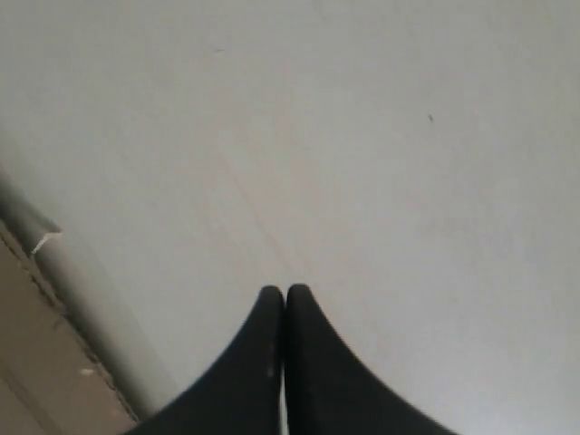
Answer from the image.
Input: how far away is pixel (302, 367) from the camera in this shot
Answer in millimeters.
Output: 79 millimeters.
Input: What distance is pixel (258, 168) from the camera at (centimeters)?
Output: 20.5 centimeters.
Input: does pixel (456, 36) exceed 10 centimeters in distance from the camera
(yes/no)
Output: Yes.
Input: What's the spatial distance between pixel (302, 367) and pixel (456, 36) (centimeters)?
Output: 14.9 centimeters.
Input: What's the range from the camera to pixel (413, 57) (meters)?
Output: 0.181 meters.
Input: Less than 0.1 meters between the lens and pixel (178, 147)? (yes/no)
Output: No.
